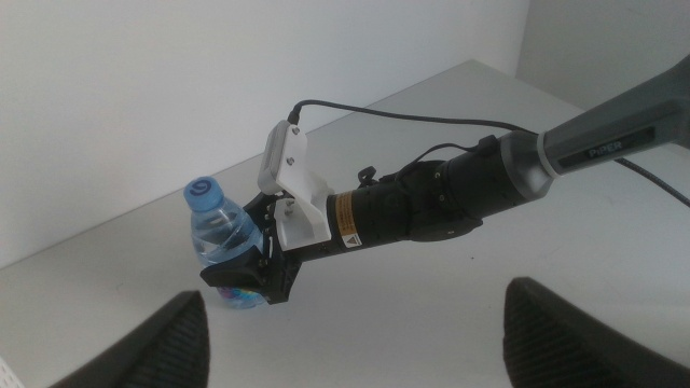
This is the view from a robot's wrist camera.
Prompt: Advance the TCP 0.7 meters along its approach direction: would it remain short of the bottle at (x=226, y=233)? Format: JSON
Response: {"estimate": false}

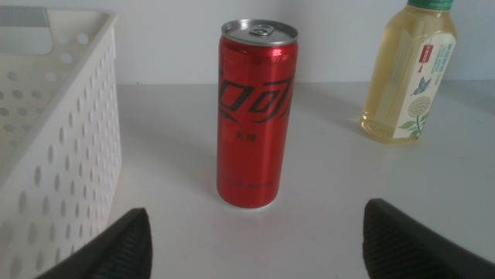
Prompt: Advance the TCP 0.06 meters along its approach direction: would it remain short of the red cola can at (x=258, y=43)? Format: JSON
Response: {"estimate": true}

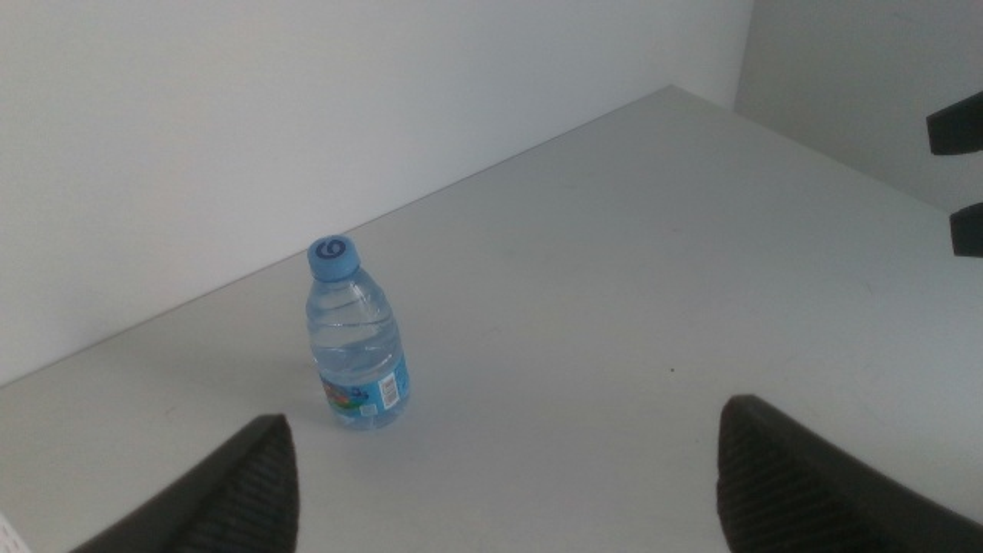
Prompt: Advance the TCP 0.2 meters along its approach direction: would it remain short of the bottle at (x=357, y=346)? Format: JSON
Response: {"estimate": true}

